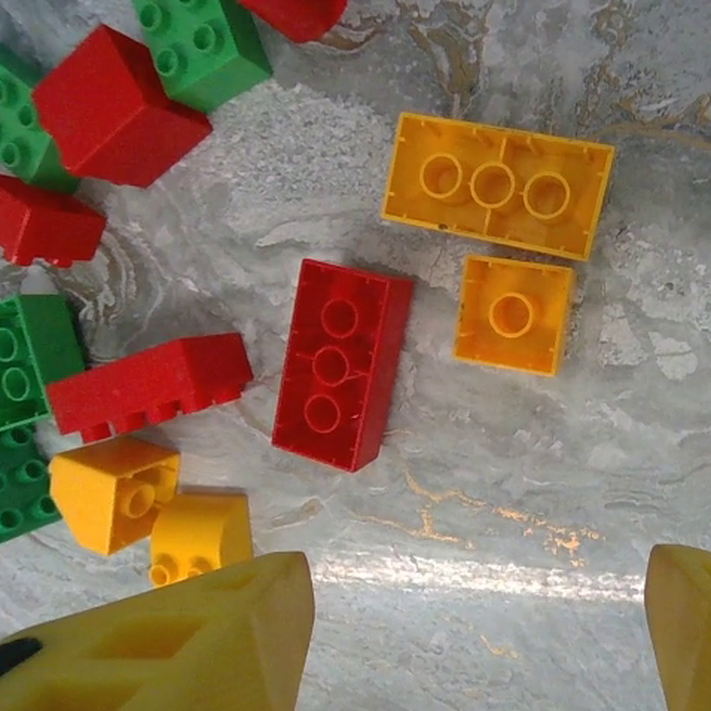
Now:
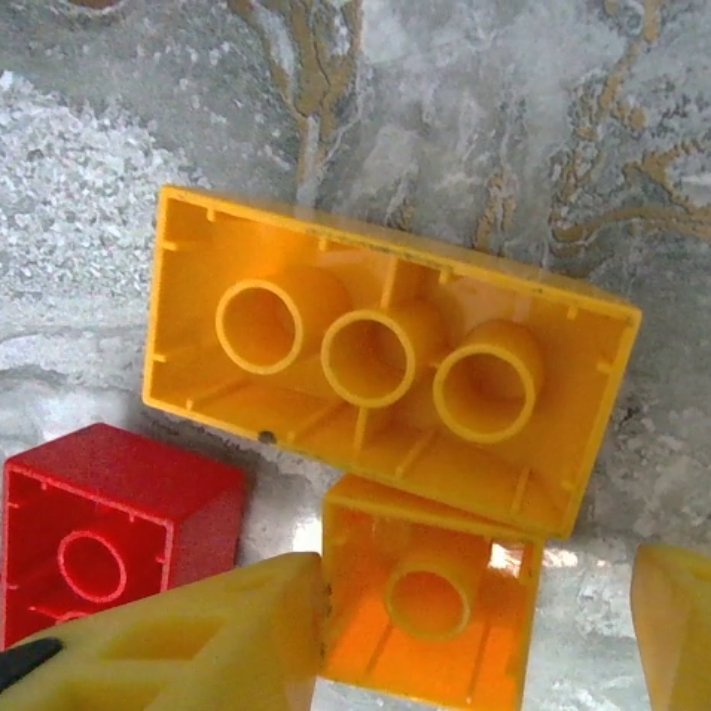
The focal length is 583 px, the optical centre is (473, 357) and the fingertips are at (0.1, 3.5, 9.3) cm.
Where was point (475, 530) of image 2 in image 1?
[539, 266]
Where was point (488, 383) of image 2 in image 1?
[547, 198]
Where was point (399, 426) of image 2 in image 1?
[502, 226]
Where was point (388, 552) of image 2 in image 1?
[493, 289]
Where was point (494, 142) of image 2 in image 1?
[547, 98]
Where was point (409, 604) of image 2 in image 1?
[502, 317]
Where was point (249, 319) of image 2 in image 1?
[433, 175]
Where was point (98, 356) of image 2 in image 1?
[330, 229]
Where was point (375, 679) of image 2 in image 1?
[482, 356]
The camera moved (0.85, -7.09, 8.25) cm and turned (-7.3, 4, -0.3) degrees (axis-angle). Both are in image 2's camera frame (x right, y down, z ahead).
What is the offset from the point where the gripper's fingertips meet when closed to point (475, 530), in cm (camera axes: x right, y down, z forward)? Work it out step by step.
Match in image 1: (539, 266)
Lens distortion: small
Without the rotation = (539, 266) rotated by (7.3, -4, 0.3) degrees = (500, 189)
Shift in y = 189 - 530 = -341 px
Pixels from centre = 189 - 357 = -168 px
Depth = (focal length * move down - pixels from centre * move ahead) / shift = (583 * (-7.09) - (-168) * 8.25) / (-341) = (-4133.47 - (-1386)) / (-341) = -2747.47 / (-341) = 8.1 cm
Right of the camera = (x - centre x) * depth / focal length = (475 - 473) * 8.1 / 583 = 0.0 cm
Down from the camera = (y - centre y) * depth / focal length = (530 - 357) * 8.1 / 583 = 2.4 cm
From the fingertips = (right, down, depth) - fingertips = (0.0, 2.4, 8.1) - (0.1, 3.5, 9.3) = (-0.1, -1.1, -1.2) cm
Would closing now pinch that exact spot? maybe
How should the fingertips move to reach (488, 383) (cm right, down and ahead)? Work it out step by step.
Match in image 1: (547, 198)
Lens distortion: small
Without the rotation = (547, 198) rotated by (7.3, -4, 0.3) degrees = (509, 117)
Shift in y = 117 - 383 = -266 px
Pixels from centre = 117 - 357 = -240 px
Depth = (focal length * move down - pixels from centre * move ahead) / shift = (583 * (-7.09) - (-240) * 8.25) / (-266) = (-4133.47 - (-1980)) / (-266) = -2153.47 / (-266) = 8.1 cm
Right of the camera = (x - centre x) * depth / focal length = (488 - 473) * 8.1 / 583 = 0.2 cm
Down from the camera = (y - centre y) * depth / focal length = (383 - 357) * 8.1 / 583 = 0.4 cm
From the fingertips = (right, down, depth) - fingertips = (0.2, 0.4, 8.1) - (0.1, 3.5, 9.3) = (0.1, -3.1, -1.2) cm
Would closing now pinch that exact spot? no
